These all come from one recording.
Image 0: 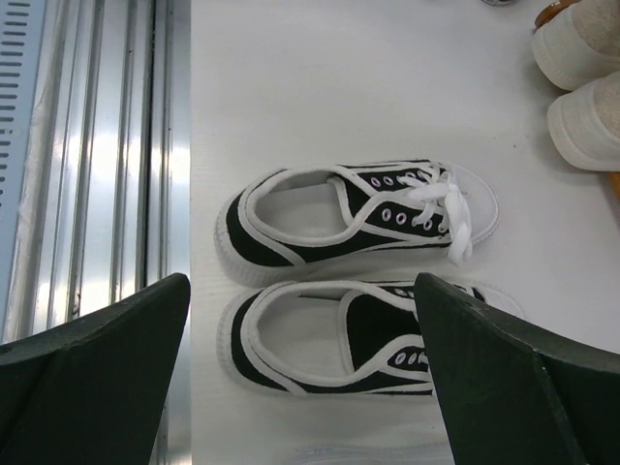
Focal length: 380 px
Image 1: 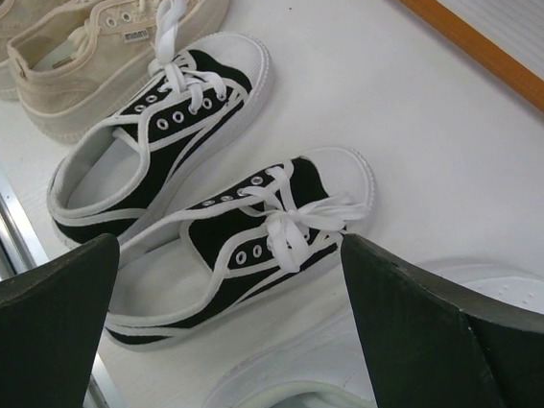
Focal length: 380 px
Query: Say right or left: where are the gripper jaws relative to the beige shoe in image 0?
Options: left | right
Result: left
